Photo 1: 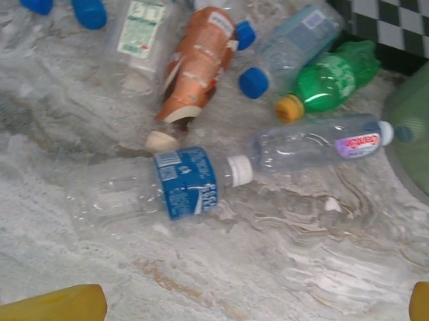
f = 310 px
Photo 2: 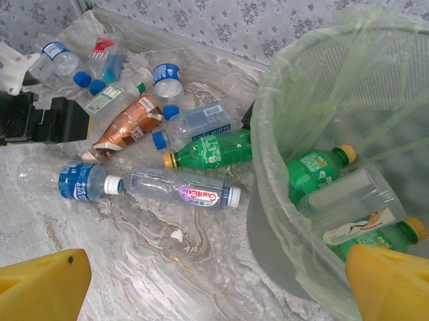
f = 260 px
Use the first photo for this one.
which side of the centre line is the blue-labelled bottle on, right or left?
right

